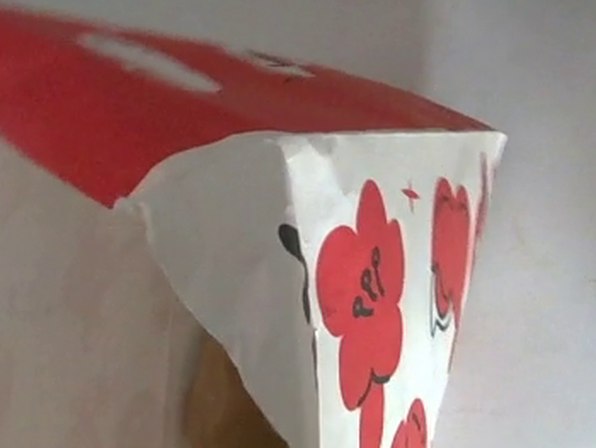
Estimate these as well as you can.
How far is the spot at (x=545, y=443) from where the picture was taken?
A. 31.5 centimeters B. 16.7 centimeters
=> A.
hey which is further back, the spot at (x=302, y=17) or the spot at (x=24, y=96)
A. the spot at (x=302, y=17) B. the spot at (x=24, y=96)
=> A.
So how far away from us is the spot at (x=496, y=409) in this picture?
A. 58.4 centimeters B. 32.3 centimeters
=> B.
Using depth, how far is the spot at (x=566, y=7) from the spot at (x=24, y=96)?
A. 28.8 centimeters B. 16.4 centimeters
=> A.
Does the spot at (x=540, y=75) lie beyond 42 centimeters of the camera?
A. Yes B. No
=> B.
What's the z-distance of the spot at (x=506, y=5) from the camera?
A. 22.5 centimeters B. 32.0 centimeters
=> B.
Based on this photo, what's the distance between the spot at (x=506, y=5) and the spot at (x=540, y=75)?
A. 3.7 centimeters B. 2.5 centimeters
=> A.
